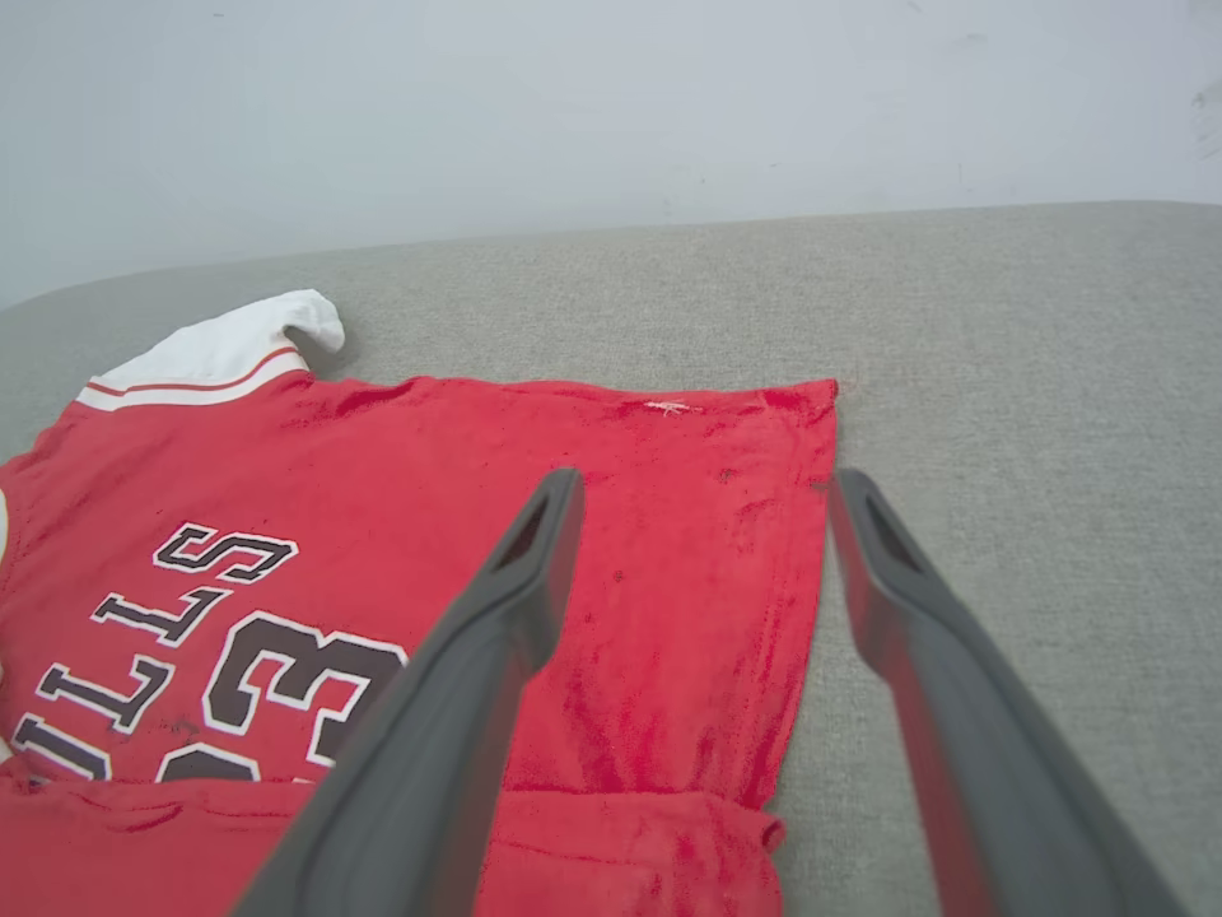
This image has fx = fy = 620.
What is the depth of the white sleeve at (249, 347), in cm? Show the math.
Real span ≈ 15.4 cm
Opposite edges: (90, 406), (338, 316)
Span in the image = √((338 − 90)² + (406 − 316)²) = 264 px
Distance = focal length × real span ÷ span in the image = 620 × 15.4 ÷ 264 = 36.2 cm
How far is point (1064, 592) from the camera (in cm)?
21.6
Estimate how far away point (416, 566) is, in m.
0.250
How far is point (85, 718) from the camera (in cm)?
22.7
